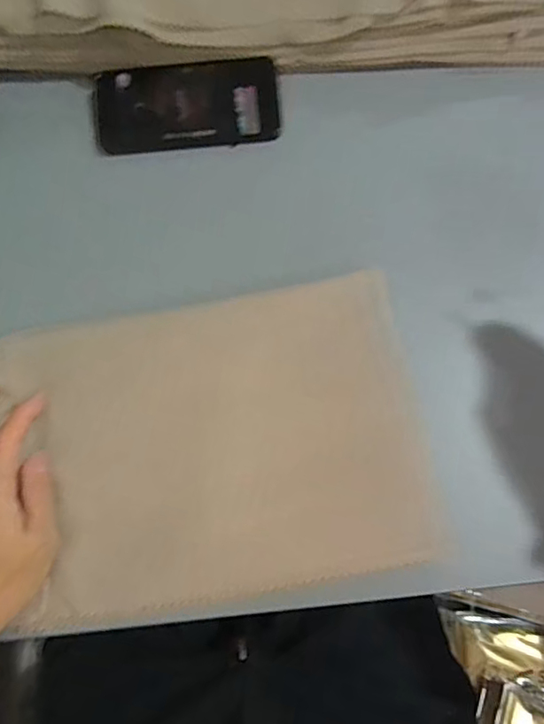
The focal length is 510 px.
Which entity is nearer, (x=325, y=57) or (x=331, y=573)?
(x=331, y=573)

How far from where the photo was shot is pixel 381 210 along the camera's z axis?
0.54 m

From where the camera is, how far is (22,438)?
37.0 cm

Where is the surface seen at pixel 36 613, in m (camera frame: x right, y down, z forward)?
(-0.161, 0.172, 0.350)

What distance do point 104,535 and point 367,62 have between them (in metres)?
0.47

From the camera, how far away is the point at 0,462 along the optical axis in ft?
1.16

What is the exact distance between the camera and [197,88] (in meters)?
0.46

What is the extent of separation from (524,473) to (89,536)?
12.82 inches

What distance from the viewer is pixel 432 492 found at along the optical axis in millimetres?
365

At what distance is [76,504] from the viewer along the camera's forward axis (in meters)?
0.37

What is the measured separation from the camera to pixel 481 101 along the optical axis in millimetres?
520

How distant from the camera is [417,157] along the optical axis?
0.53 m

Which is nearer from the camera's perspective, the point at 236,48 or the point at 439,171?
the point at 236,48

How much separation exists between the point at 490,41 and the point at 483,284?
22.1 cm

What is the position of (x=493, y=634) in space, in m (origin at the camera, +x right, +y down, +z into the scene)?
(0.374, 0.459, 0.863)

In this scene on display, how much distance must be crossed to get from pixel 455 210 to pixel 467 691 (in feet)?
1.51

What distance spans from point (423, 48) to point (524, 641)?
0.89 m

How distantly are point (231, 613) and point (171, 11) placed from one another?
484mm

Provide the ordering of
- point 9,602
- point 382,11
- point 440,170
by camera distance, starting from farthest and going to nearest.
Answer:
point 440,170, point 382,11, point 9,602

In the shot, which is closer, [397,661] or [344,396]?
[344,396]

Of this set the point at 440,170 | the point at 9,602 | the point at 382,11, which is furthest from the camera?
the point at 440,170

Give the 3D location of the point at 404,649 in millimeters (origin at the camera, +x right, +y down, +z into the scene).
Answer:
(122, 266, 474)

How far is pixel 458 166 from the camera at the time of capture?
527 mm
